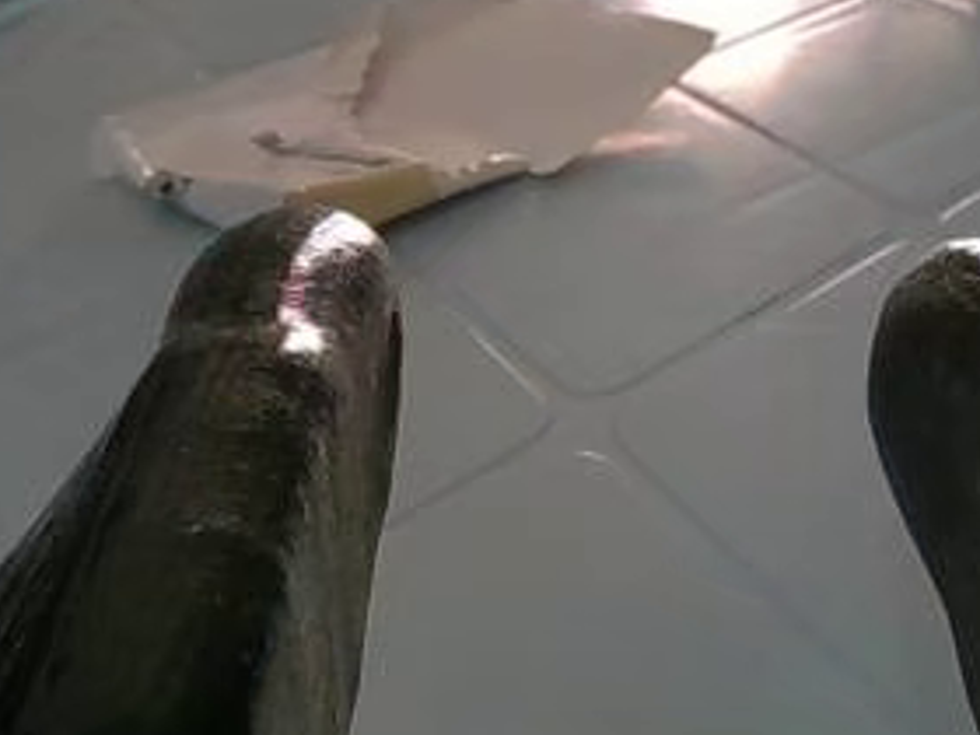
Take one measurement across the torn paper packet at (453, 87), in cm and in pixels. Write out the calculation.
Physical size ≈ 17.2 cm
Opposite edges: (130, 184), (677, 21)
Apparent size = √((677 − 130)² + (184 − 21)²) = 571 px
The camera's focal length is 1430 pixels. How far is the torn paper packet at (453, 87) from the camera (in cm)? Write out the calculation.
Depth = focal length × physical size / apparent size = 1430 × 17.2 / 571 = 43.1 cm
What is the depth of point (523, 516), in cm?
26.2
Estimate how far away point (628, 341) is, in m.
0.311
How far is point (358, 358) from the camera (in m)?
0.085
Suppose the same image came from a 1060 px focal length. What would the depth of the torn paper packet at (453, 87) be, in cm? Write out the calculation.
Depth = focal length × physical size / apparent size = 1060 × 17.2 / 571 = 31.9 cm
